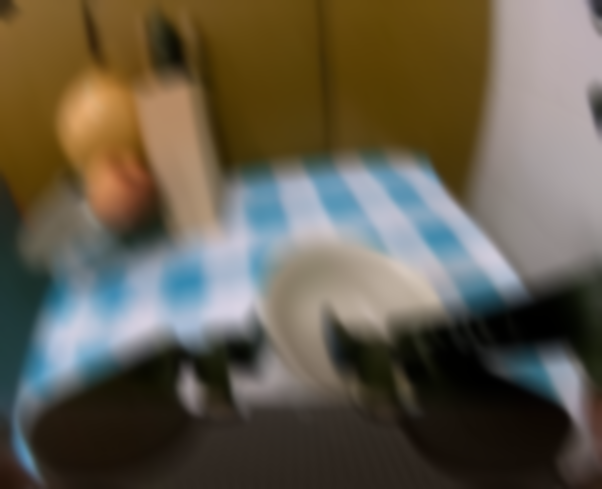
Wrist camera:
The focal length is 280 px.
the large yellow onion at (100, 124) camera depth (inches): 10
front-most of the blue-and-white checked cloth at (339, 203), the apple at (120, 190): apple
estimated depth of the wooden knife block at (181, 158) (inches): 12
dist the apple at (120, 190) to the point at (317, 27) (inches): 15
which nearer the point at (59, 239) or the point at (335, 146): point at (59, 239)
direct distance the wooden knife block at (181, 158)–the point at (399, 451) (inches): 14
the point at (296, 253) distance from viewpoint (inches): 6
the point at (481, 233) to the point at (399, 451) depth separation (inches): 12
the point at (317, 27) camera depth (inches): 13
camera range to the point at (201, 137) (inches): 12
